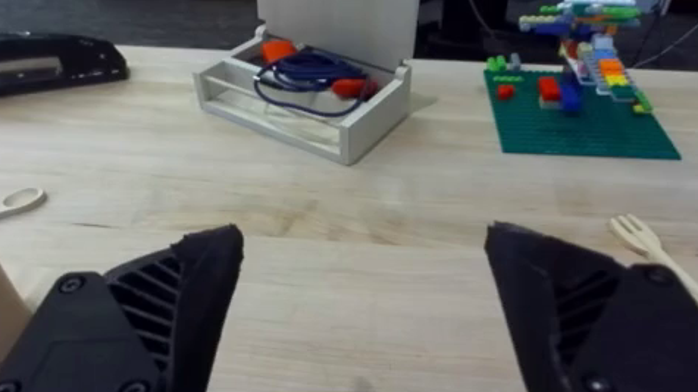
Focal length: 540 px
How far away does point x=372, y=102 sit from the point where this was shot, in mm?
483 mm
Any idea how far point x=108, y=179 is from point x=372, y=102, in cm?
23.7 cm
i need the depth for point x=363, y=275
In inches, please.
14.9 in
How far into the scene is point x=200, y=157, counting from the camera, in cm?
48.6 cm
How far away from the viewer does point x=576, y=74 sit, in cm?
52.9 cm
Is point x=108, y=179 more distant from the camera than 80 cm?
No
